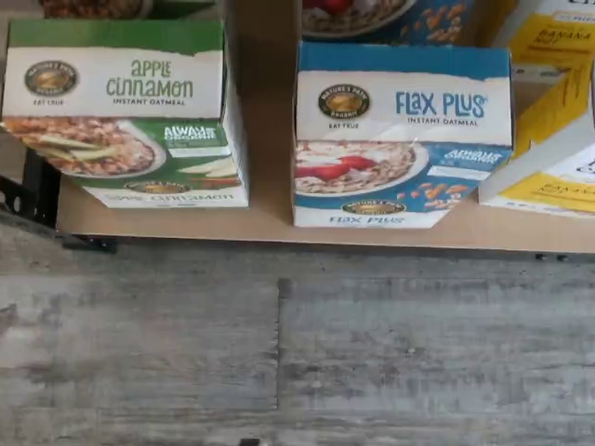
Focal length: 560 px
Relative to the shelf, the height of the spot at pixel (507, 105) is 20.5 centimeters.
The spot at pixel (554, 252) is 0.0 centimeters above the shelf.
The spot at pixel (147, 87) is 20.3 centimeters above the shelf.
